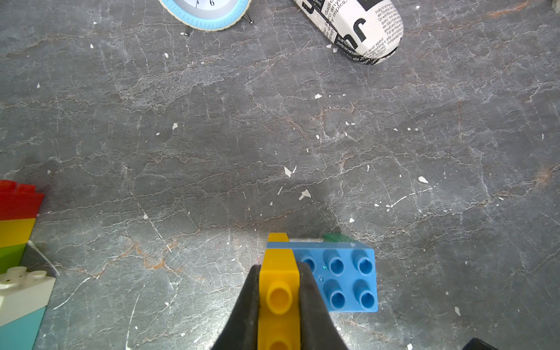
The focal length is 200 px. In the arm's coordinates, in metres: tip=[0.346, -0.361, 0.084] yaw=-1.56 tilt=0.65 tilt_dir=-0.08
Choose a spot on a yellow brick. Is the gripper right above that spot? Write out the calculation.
Yellow brick: pixel (278, 291)
Where the gripper would land: (279, 278)
Offset right in the picture ≈ -0.002 m
Offset up in the picture ≈ 0.005 m, after correcting for the viewing angle (in raw pixels, the point is below the landing spot)
Picture right, in the arm's axes = (cos(yaw), sin(yaw)) = (cos(-1.56), sin(-1.56)) = (0.011, -1.000)
Picture up, in the arm's axes = (-sin(yaw), cos(yaw)) = (1.000, 0.011)
Move = offset right · picture right + offset up · picture up = -0.002 · (0.011, -1.000) + 0.005 · (1.000, 0.011) = (0.005, 0.002) m
Target = tip + move = (0.346, -0.361) + (0.005, 0.002) = (0.351, -0.359) m
Length of the move = √(0.005² + 0.002²) = 0.005 m
Lined up (within 0.02 m)? 0.005 < 0.02, so yes
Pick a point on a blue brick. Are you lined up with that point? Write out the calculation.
Blue brick: pixel (336, 278)
Where the gripper would land: (279, 278)
Offset right in the picture ≈ 0.033 m
Offset up in the picture ≈ -0.005 m
Picture right, in the arm's axes = (cos(yaw), sin(yaw)) = (cos(-1.56), sin(-1.56)) = (0.011, -1.000)
Picture up, in the arm's axes = (-sin(yaw), cos(yaw)) = (1.000, 0.011)
Move = offset right · picture right + offset up · picture up = 0.033 · (0.011, -1.000) + (-0.005) · (1.000, 0.011) = (-0.005, -0.033) m
Target = tip + move = (0.346, -0.361) + (-0.005, -0.033) = (0.341, -0.394) m
Length of the move = √((-0.005)² + (-0.033)²) = 0.033 m
Lined up (within 0.02 m)? 0.033 ≥ 0.02, so no
